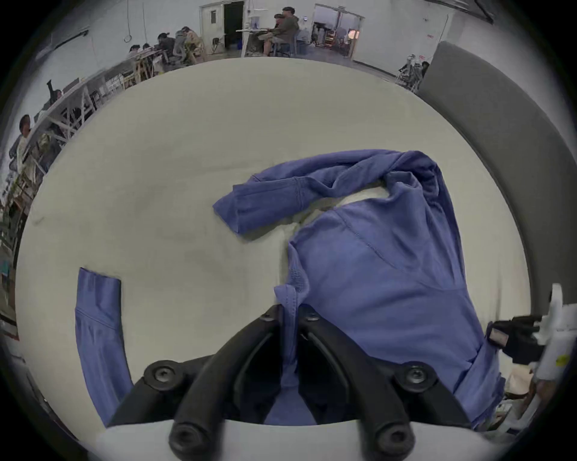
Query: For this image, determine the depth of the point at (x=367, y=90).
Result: 38.5 centimeters
